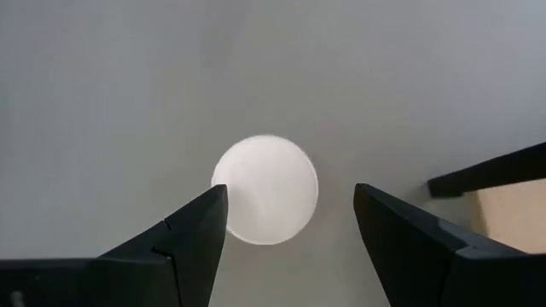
Input: What move do the gripper fingers need, in their own frame, to reach the white cap near (265, 188)? Use a full sentence.
Output: Using the gripper's own axes, the move from the fingertips to the white cap near (265, 188) is 1.3 centimetres to the left, 0.3 centimetres up and 0.4 centimetres forward.
